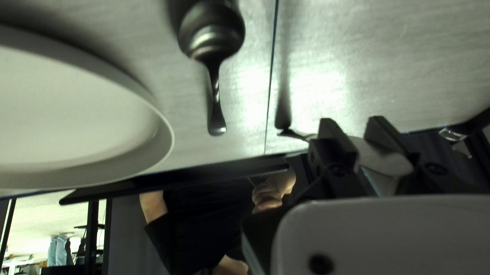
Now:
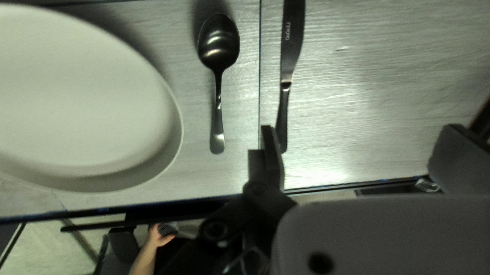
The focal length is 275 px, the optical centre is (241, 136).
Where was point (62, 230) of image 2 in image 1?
[60, 201]
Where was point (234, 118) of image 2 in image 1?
[236, 103]
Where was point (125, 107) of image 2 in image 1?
[92, 109]
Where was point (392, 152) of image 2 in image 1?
[420, 112]
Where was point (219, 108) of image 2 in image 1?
[217, 96]
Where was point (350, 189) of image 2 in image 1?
hidden
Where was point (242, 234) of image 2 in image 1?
on the gripper
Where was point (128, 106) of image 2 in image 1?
[95, 108]
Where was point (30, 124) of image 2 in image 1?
out of view
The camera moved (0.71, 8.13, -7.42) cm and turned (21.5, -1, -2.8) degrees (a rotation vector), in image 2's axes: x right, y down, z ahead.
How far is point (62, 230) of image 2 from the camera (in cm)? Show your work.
In image 1: (60, 201)
Lens distortion: small
Corrected for the turn = (60, 201) rotated by (-21.5, 1, 2.8) degrees = (30, 314)
Shift in y = 314 - 230 = 84 px
Pixels from centre = 314 - 136 = 178 px
Depth = (focal length * move down - pixels from centre * move ahead) / shift = (275 * 8.13 - 178 * (-7.42)) / 84 = (2235.75 - (-1320.76)) / 84 = 3556.51 / 84 = 42.3 cm
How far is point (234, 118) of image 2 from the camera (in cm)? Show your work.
In image 1: (236, 103)
Lens distortion: small
Corrected for the turn = (236, 103) rotated by (-21.5, 1, 2.8) degrees = (240, 208)
Shift in y = 208 - 118 = 90 px
Pixels from centre = 208 - 136 = 72 px
Depth = (focal length * move down - pixels from centre * move ahead) / shift = (275 * 8.13 - 72 * (-7.42)) / 90 = (2235.75 - (-534.24)) / 90 = 2769.99 / 90 = 30.8 cm
